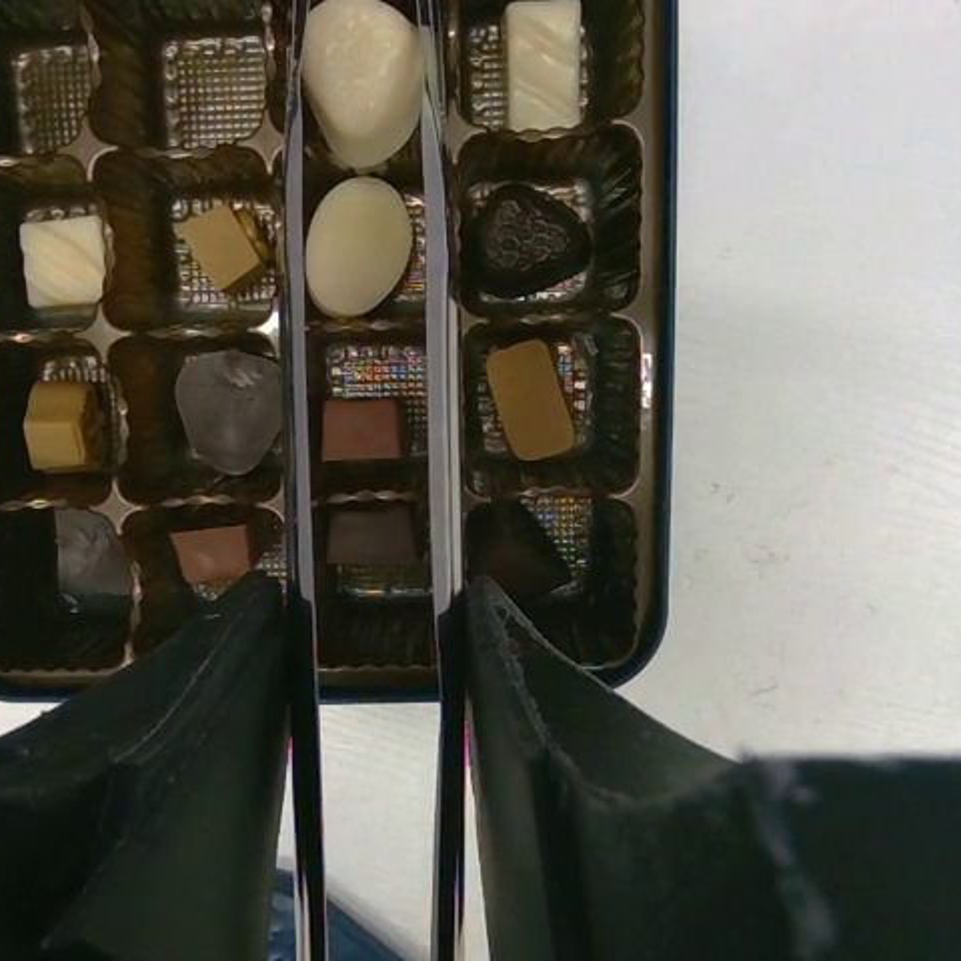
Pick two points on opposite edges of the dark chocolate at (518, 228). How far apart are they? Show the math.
Physical size ≈ 2.9 cm
Edges: (499, 187), (546, 286)
Size in the image = √((546 − 499)² + (286 − 187)²) = 110 px
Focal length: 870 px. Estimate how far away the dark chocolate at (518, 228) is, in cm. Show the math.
Depth = focal length × physical size ÷ size in the image = 870 × 2.9 ÷ 110 = 22.9 cm
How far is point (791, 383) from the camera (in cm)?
25.1
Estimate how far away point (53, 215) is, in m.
0.240
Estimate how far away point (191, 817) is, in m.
0.083
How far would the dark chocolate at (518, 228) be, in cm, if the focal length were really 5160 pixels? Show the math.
Depth = focal length × physical size ÷ size in the image = 5160 × 2.9 ÷ 110 = 136.0 cm
